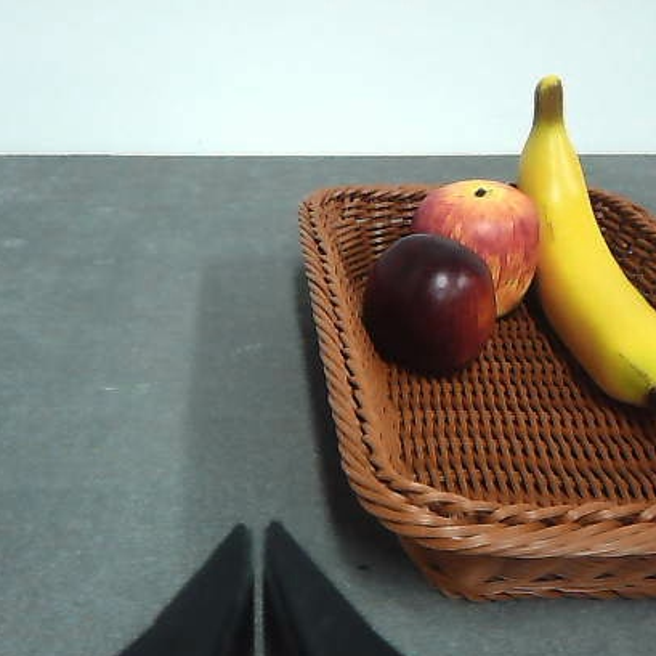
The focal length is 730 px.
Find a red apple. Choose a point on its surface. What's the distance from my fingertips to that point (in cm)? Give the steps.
Where the fingertips would meet: pixel (264, 544), depth ≈ 12.3 cm
Red apple: pixel (481, 234), depth ≈ 36.7 cm
Forward = object depth - fingertip depth = 36.7 - 12.3 = 24.4 cm
Right of the fingertips ≈ 11.1 cm
Down from the fingertips ≈ -9.7 cm
Total distance = sqrt(forward^2 + right^2 + down^2) = sqrt(24.4^2 + 11.1^2 + (-9.7)^2) = 28.5 cm
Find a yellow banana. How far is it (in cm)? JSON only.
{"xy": [594, 281], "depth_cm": 36.2}
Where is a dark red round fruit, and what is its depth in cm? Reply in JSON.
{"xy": [430, 302], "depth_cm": 33.2}
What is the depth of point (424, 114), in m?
0.690
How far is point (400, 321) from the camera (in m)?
0.342
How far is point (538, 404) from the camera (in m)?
0.341
